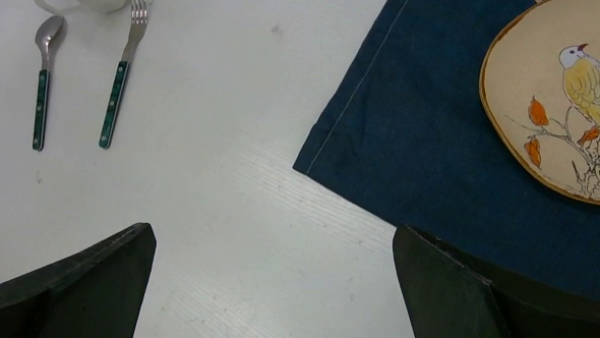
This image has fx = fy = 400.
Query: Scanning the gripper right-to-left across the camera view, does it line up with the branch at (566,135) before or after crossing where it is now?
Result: Before.
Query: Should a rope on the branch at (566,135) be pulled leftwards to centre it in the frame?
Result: Yes.
